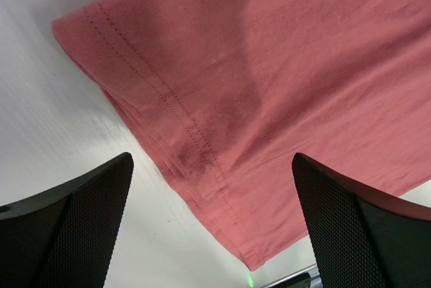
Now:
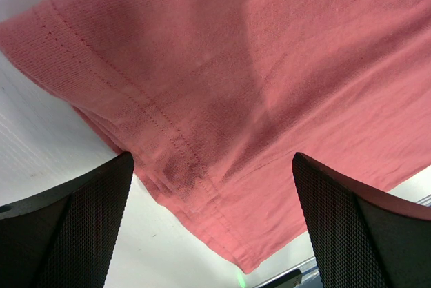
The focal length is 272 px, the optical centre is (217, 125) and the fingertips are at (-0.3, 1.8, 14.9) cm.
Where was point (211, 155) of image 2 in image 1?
[221, 144]
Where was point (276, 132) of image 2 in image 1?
[281, 128]
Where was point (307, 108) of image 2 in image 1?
[311, 106]
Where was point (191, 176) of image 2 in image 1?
[202, 162]
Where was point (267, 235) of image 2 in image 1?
[273, 233]
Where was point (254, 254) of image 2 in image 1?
[260, 252]
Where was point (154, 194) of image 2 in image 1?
[168, 179]
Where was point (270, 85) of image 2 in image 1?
[277, 83]
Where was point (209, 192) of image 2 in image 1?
[218, 179]
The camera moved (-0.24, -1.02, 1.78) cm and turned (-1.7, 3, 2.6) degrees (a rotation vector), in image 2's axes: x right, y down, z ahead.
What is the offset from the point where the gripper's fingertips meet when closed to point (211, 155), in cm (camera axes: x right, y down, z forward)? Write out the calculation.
Same point in image 1: (221, 144)
Lens distortion: small
Without the rotation = (221, 144) rotated by (1.7, -3, -2.6) degrees = (207, 136)
Shift in y = 136 − 155 = -19 px
Pixels from centre = 136 − 125 = 11 px
Depth = (focal length × move down − pixels from centre × move ahead) ÷ shift = (272 × (-1.02) − 11 × 1.78) ÷ (-19) = (-277.44 − 19.58) ÷ (-19) = -297.02 ÷ (-19) = 15.6 cm
Right of the camera = (x − centre x) × depth ÷ focal length = (211 − 217) × 15.6 ÷ 272 = -0.3 cm
Down from the camera = (y − centre y) × depth ÷ focal length = (155 − 125) × 15.6 ÷ 272 = 1.7 cm
From the fingertips = (right, down, depth) − fingertips = (-0.3, 1.7, 15.6) − (-0.3, 1.8, 14.9) = (0.0, -0.1, 0.7) cm
If I closed now, would that point be between the fingertips? maybe
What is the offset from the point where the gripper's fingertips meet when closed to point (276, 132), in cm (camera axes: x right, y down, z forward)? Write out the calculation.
Same point in image 1: (281, 128)
Lens distortion: small
Without the rotation = (281, 128) rotated by (1.7, -3, -2.6) degrees = (266, 117)
Shift in y = 117 − 132 = -15 px
Pixels from centre = 117 − 125 = -8 px
Depth = (focal length × move down − pixels from centre × move ahead) ÷ shift = (272 × (-1.02) − (-8) × 1.78) ÷ (-15) = (-277.44 − (-14.24)) ÷ (-15) = -263.2 ÷ (-15) = 17.5 cm
Right of the camera = (x − centre x) × depth ÷ focal length = (276 − 217) × 17.5 ÷ 272 = 3.8 cm
Down from the camera = (y − centre y) × depth ÷ focal length = (132 − 125) × 17.5 ÷ 272 = 0.5 cm
From the fingertips = (right, down, depth) − fingertips = (3.8, 0.5, 17.5) − (-0.3, 1.8, 14.9) = (4.1, -1.3, 2.6) cm
If I closed now, would that point be between the fingertips? no
